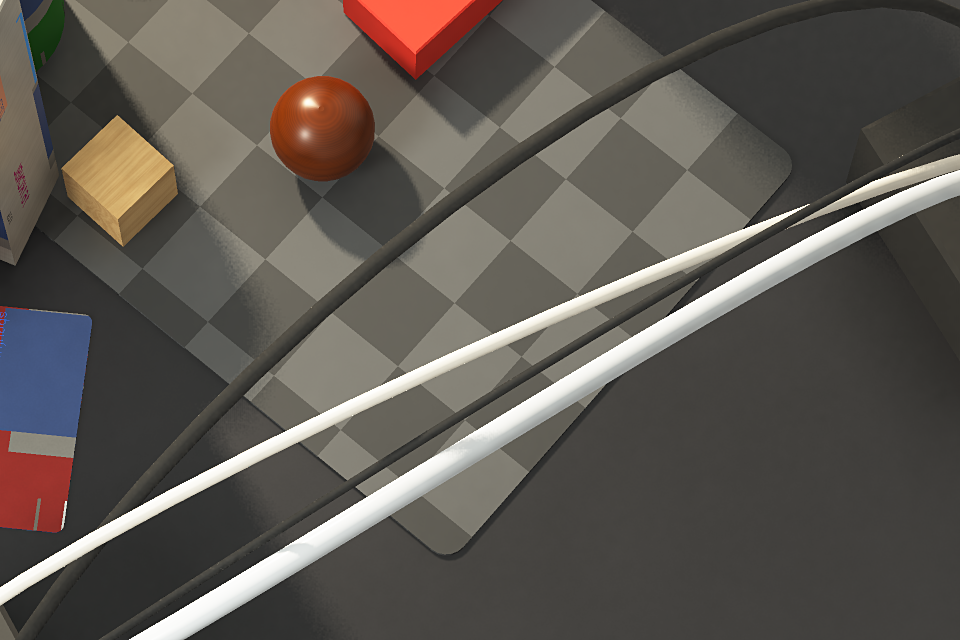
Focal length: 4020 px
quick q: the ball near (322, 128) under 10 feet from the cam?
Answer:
Yep
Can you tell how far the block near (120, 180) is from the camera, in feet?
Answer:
That's 4.9 feet.
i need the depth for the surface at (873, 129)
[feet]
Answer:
Looks like 4.9 feet.
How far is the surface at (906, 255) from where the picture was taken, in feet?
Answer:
It's about 5.0 feet away.
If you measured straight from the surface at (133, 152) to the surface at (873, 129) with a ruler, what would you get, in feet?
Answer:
approx 0.9 feet
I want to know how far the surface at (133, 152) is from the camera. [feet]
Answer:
Maybe 4.9 feet.
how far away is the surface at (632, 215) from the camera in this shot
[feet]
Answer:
I'd estimate 5.0 feet.
